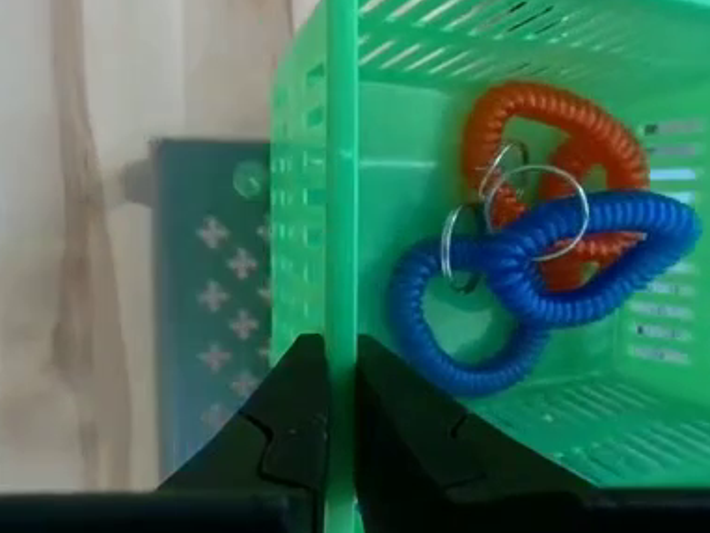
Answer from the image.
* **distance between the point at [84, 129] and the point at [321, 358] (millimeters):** 211
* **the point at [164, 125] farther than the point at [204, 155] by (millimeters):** 123
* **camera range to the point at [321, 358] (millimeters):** 95
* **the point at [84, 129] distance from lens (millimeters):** 257
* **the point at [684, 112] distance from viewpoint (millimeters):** 192
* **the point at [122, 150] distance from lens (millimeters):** 265
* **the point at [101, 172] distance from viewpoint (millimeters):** 262
